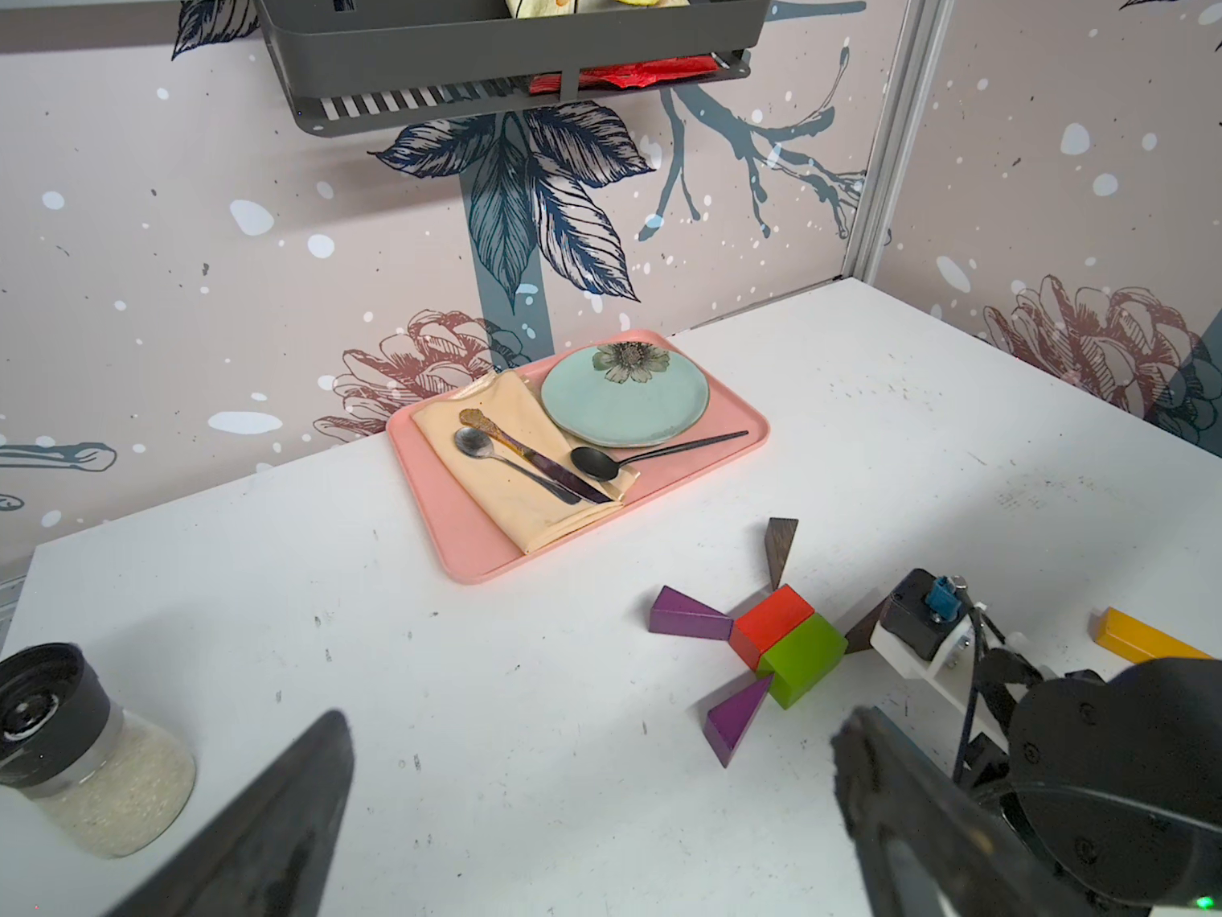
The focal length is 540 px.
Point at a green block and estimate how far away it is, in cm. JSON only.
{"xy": [812, 647], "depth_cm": 39.7}
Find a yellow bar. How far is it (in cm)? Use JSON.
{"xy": [1128, 637], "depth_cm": 41.5}
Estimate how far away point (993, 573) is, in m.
0.475
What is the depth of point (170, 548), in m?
0.518
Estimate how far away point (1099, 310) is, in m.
0.676
